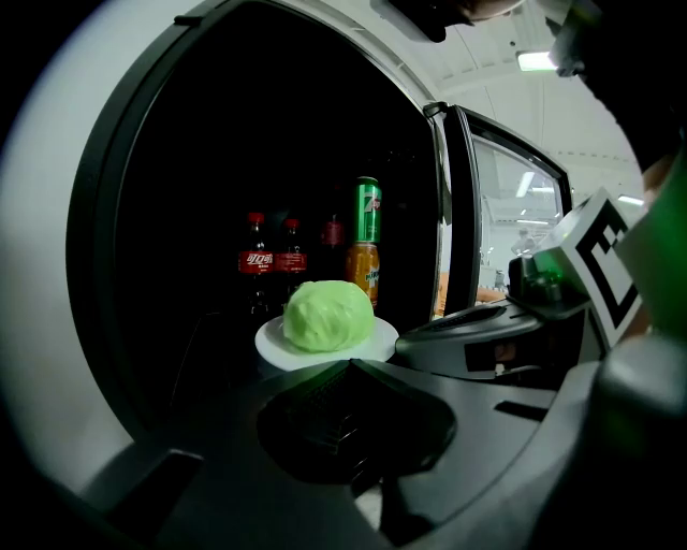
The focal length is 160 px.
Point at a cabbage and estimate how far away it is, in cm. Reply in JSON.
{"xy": [327, 316], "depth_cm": 13.9}
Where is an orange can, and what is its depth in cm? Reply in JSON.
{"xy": [363, 257], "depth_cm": 25.2}
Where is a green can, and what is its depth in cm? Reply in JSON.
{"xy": [368, 193], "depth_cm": 23.7}
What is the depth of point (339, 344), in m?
0.14
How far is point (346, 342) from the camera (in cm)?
14.0
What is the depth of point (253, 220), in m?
0.22
